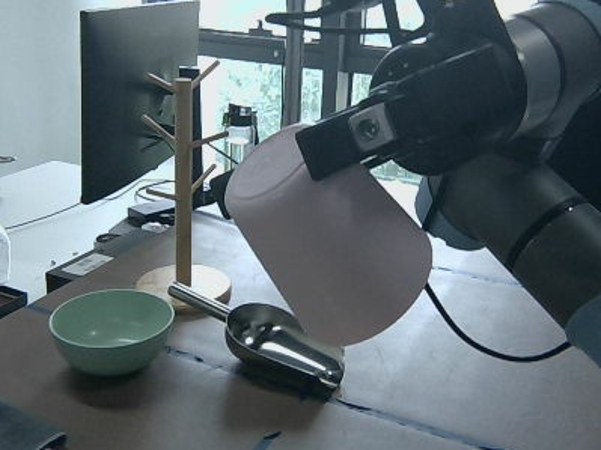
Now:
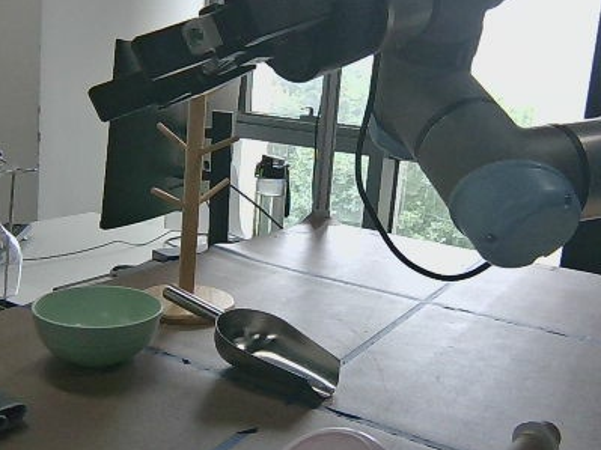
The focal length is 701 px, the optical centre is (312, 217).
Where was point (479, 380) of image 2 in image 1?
[467, 352]
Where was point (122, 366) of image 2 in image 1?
[141, 372]
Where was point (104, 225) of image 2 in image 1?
[85, 199]
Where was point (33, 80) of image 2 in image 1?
out of view
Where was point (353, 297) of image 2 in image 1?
hidden
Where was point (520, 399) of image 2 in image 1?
[506, 371]
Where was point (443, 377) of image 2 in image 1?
[435, 352]
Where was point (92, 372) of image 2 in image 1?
[114, 382]
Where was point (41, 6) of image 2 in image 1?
out of view
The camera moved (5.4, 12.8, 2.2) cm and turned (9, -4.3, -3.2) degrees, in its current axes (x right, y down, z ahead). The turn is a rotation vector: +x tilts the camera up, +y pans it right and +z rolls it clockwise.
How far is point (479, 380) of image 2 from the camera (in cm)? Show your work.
Match in image 1: (467, 352)
Lens distortion: small
Corrected for the turn = (467, 352) rotated by (-9, 4.3, 3.2) degrees = (520, 486)
Disparity in y = 486 - 380 = 106 px
Pixels from centre = 486 - 217 = 269 px
Depth = (focal length × move down - pixels from centre × move ahead) / disparity = (701 × 12.8 - 269 × 2.2) / 106 = (8972.8 - 591.8) / 106 = 8381 / 106 = 79.1 cm
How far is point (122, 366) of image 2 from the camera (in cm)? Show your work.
Match in image 1: (141, 372)
Lens distortion: small
Corrected for the turn = (141, 372) rotated by (-9, 4.3, 3.2) degrees = (177, 480)
Disparity in y = 480 - 366 = 114 px
Pixels from centre = 480 - 217 = 263 px
Depth = (focal length × move down - pixels from centre × move ahead) / disparity = (701 × 12.8 - 263 × 2.2) / 114 = (8972.8 - 578.6) / 114 = 8394.2 / 114 = 73.6 cm
